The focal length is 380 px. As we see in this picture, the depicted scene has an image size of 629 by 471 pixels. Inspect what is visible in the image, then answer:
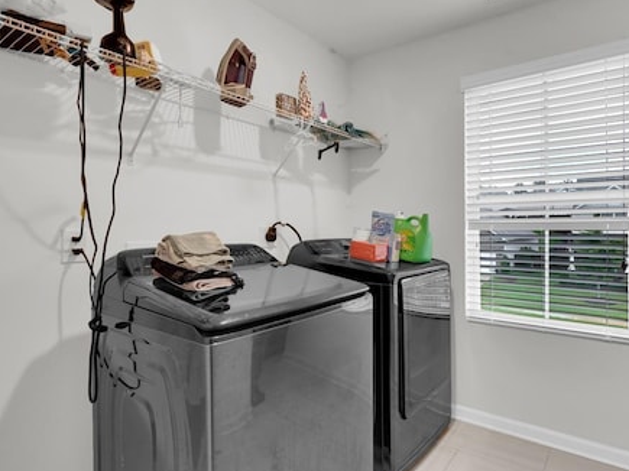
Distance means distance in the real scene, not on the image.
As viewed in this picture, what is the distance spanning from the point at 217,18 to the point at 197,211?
1044 mm

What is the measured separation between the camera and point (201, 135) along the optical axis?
6.60 ft

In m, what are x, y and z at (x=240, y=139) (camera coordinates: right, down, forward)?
(-0.40, -0.54, 2.18)

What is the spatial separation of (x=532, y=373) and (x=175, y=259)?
2043mm

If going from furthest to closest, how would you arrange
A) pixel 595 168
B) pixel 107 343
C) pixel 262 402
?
pixel 595 168
pixel 107 343
pixel 262 402

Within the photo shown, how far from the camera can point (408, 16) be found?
225cm

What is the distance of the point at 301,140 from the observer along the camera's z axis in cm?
246

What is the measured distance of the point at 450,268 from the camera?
7.83 ft

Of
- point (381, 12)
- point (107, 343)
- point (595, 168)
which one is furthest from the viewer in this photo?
point (381, 12)

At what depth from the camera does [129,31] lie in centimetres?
173

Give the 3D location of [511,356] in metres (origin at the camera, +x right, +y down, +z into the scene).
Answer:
(1.21, 0.74, 2.17)

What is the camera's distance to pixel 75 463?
1.64 meters

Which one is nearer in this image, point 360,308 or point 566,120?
point 360,308

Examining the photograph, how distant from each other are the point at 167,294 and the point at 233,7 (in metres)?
1.70

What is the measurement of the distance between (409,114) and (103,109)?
1.82 m

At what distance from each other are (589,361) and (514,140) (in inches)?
52.4

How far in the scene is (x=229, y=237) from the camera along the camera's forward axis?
212 cm

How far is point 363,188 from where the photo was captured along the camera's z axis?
2864 millimetres

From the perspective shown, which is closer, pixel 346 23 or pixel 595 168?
pixel 595 168

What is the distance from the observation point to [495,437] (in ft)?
7.14

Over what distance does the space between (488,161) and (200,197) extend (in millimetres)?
1711

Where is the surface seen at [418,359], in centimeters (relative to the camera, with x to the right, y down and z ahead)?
(57, 66, 198)

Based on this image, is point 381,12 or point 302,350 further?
point 381,12
